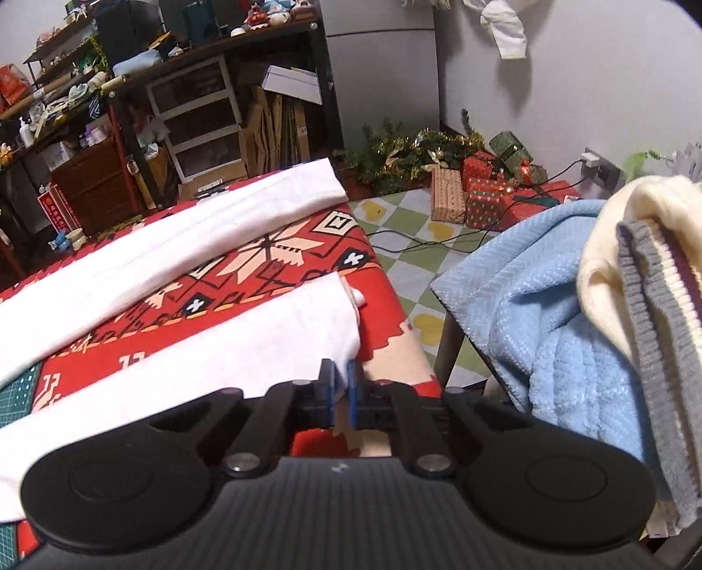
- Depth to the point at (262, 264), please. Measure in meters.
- Approximately 0.225 meters.
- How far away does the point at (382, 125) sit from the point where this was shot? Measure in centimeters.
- I'd say 122.4 centimeters.
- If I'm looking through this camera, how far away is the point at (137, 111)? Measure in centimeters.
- About 115.4 centimeters from the camera.
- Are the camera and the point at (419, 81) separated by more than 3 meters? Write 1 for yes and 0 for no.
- 0
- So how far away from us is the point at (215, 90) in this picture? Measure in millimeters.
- Its depth is about 1235 millimeters.
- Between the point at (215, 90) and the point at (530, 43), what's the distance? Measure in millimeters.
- Estimated: 1323 millimeters.
